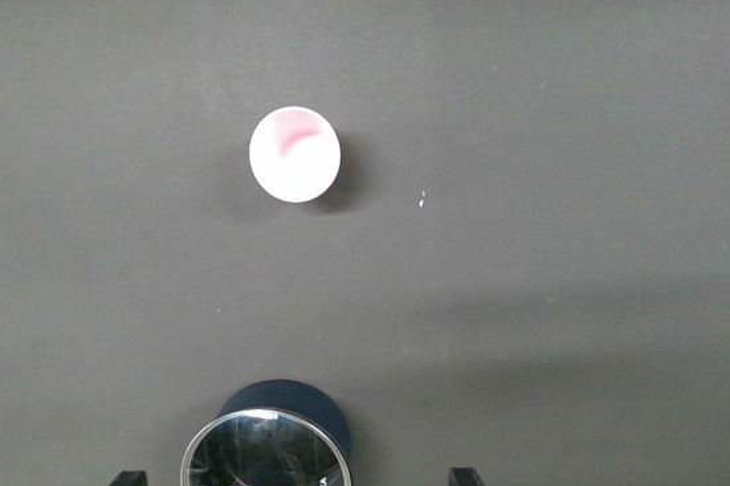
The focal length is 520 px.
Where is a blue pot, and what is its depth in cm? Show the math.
Position in the image: (268, 482)
Edges: (182, 468), (349, 468)
Apparent size = 349 - 182 = 167 px
Physical size: about 16.3 cm
Distance = focal length * physical size / apparent size = 520 * 16.3 / 167 = 50.8 cm
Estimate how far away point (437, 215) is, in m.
0.503
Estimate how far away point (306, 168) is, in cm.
45.3
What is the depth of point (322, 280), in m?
0.530
